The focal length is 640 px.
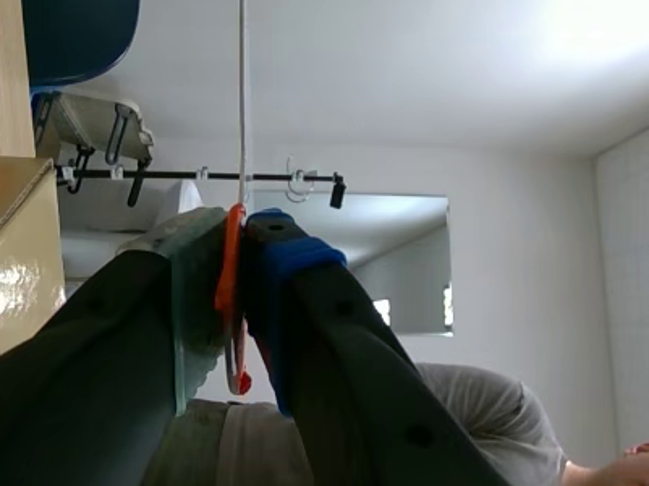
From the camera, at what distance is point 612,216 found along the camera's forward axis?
2.634 meters

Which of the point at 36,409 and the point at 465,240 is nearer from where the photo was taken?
the point at 36,409

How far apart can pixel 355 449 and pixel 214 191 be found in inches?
100.76

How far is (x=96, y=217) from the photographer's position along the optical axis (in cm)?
244.0

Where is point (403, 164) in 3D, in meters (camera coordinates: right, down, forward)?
(0.334, -0.335, 2.696)

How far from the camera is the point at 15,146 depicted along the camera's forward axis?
46.2 centimetres

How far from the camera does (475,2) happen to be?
162.7 cm

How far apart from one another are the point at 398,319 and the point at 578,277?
2.709ft

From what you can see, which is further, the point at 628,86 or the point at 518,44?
the point at 628,86

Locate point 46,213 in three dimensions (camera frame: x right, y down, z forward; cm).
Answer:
(-9.6, -1.0, 21.5)

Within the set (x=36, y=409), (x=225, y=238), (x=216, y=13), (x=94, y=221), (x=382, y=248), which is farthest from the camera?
(x=382, y=248)

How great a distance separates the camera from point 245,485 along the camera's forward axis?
1.048 meters

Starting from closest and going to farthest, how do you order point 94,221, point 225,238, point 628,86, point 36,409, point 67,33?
point 36,409
point 225,238
point 67,33
point 628,86
point 94,221

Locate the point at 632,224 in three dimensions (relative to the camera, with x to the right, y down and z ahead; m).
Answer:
(1.200, -0.074, 2.512)

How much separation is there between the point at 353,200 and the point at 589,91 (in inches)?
39.91

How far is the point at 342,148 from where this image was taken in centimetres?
268.5

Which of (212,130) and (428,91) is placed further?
(212,130)

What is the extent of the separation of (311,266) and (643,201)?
8.689 feet

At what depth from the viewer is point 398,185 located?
2684mm

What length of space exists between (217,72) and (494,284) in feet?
4.658

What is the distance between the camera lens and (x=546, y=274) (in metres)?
2.671

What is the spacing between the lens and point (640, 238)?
2.470 m

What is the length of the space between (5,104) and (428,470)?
0.467m
